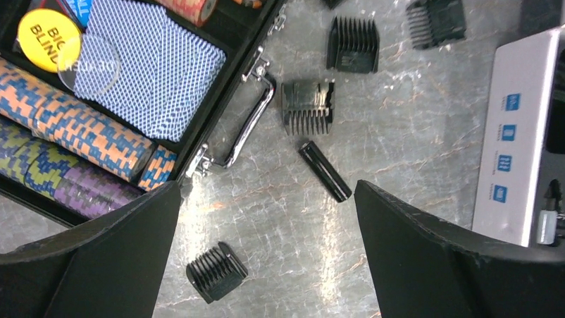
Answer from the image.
In pixel coordinates where y counts downward from the top row, which of the black cylinder near (311, 152) or the comb attachment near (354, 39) has the smaller y value?
Answer:
the comb attachment
Is the gripper's horizontal pixel coordinate smaller or larger than the comb attachment's, when x is measured from the right edge of the camera image?
Answer:
larger
During a right-to-left gripper sweep in the camera's view, is the black cylinder near (311, 152) reached after or before the gripper's present spot?
Answer:
before
